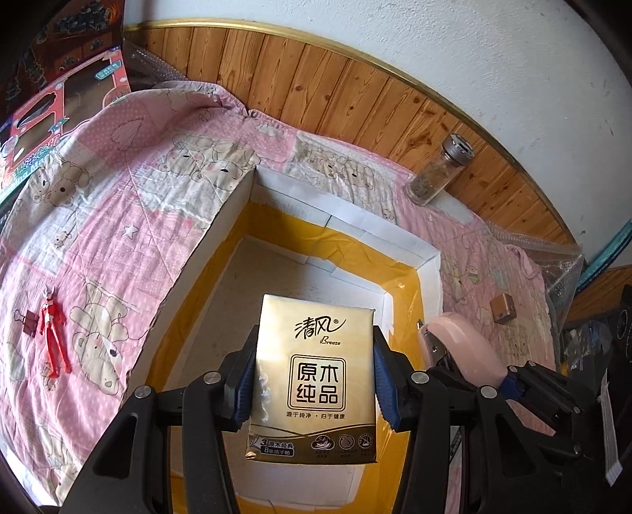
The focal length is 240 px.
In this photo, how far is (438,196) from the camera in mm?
546

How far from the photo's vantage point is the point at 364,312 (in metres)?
0.111

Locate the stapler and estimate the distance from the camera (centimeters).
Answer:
(458,344), 11.3 centimeters

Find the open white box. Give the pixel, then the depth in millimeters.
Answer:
(395, 233), 246 millimeters

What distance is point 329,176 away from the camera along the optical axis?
44.9cm

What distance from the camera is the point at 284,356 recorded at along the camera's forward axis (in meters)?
0.094

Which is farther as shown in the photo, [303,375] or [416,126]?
[416,126]

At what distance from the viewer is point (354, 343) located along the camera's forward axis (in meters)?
0.102

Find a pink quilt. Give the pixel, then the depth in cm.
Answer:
(118, 198), 27.1 cm

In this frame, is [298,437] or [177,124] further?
[177,124]

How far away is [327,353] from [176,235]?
10.84 inches

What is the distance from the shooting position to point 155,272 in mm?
249

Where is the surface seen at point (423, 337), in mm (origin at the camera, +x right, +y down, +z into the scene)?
(65, 41, 132)

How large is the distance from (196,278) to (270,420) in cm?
13.7

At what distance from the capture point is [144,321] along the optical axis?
219mm

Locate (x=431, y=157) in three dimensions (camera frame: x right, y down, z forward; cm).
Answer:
(28.1, -26.9, 49.7)

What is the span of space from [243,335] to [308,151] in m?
0.391

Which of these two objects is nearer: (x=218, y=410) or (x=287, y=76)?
(x=218, y=410)

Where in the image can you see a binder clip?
(25, 322)

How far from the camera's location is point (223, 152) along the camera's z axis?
385mm

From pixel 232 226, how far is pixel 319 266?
5.33 inches
